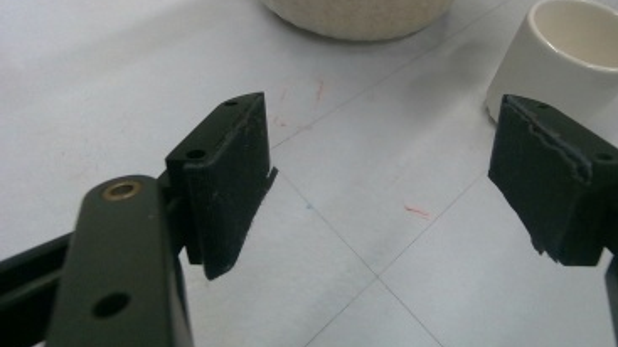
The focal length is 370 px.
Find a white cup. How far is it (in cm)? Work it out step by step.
Pixel: (544, 69)
Edges: (513, 44), (615, 95)
Size in pixels = sqrt((615 - 513)^2 + (95 - 44)^2) = 114 px
Actual size: about 5.7 cm
Distance = focal length * actual size / size in pixels = 370 * 5.7 / 114 = 18.5 cm
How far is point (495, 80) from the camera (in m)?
0.224
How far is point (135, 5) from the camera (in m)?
0.276
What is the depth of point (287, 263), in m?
0.175
